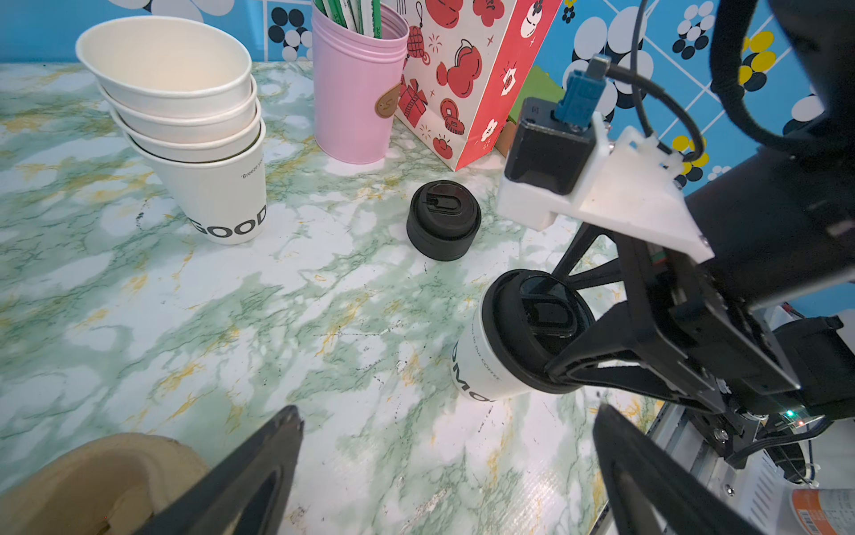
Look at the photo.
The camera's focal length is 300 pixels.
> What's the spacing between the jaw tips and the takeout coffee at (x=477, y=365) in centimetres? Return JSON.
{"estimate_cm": 14.9}
